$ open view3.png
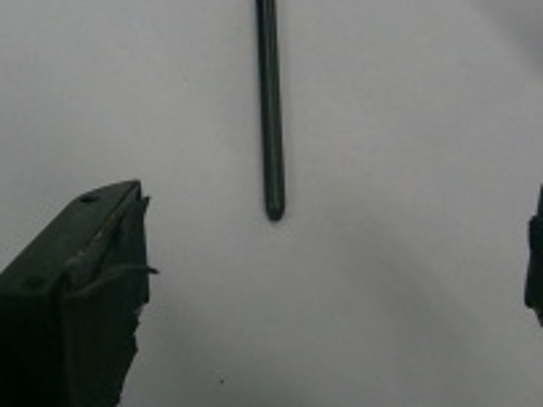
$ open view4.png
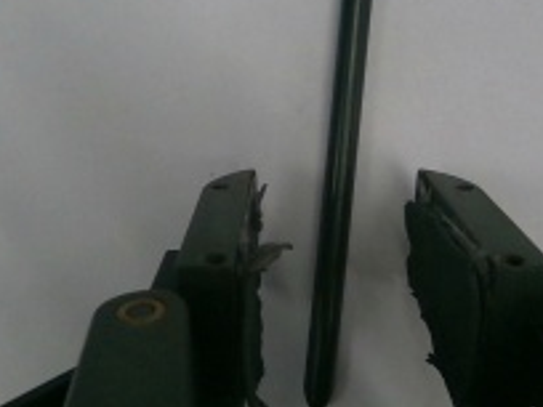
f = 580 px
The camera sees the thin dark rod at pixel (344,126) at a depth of 11.1 cm.
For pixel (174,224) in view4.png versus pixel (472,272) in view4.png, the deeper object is pixel (174,224) in view4.png.
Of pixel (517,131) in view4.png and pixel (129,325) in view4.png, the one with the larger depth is pixel (517,131) in view4.png.
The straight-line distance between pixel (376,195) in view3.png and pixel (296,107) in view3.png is 3.4 cm.
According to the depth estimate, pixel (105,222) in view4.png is 11.7 cm from the camera.
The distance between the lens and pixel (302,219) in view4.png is 11.3 cm.
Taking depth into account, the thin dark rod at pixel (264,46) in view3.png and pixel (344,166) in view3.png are 4.2 cm apart.
